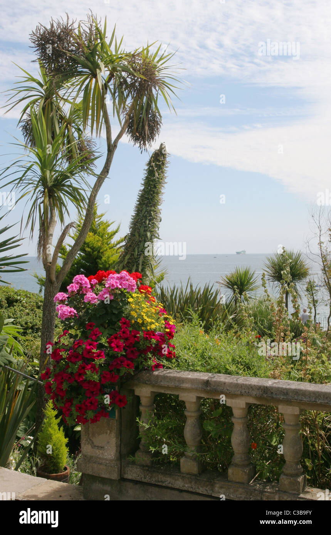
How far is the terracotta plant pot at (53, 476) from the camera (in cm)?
371.7
